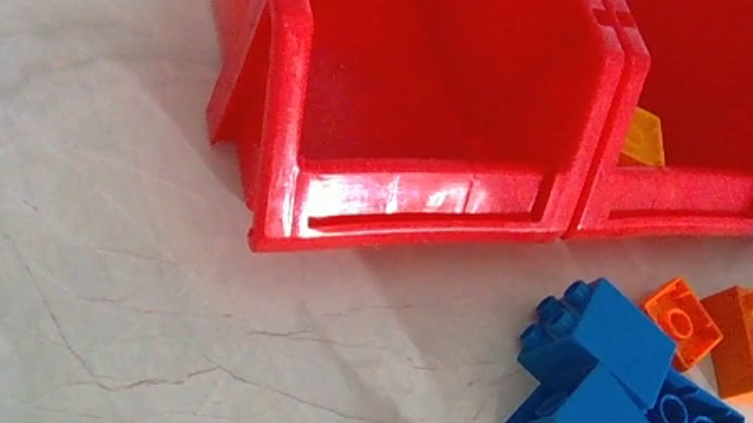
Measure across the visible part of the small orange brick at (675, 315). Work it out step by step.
Actual span ≈ 3.2 cm
Endpoints: (659, 291), (702, 356)
Span in pixels = √((702 - 659)² + (356 - 291)²) = 78 px
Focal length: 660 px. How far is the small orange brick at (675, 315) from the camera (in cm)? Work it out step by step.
Distance from the camera = focal length × actual span / span in pixels = 660 × 3.2 / 78 = 27.1 cm
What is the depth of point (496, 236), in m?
0.23
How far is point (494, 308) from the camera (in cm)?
25.4
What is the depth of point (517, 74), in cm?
24.6
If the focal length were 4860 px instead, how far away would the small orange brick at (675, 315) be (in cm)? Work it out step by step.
Distance from the camera = focal length × actual span / span in pixels = 4860 × 3.2 / 78 = 199.4 cm
